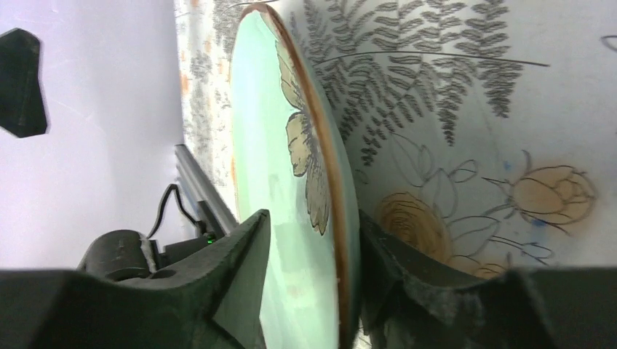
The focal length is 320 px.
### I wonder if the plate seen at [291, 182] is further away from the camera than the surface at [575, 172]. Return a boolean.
true

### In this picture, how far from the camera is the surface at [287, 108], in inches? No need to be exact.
Maybe 7 inches.

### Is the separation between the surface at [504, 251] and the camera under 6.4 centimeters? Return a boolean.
false

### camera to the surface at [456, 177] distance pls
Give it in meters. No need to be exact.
Maybe 0.11 meters.

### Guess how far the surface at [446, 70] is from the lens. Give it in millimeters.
It's roughly 105 millimeters from the lens.

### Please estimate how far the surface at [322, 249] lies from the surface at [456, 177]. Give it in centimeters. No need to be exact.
I get 9 centimeters.

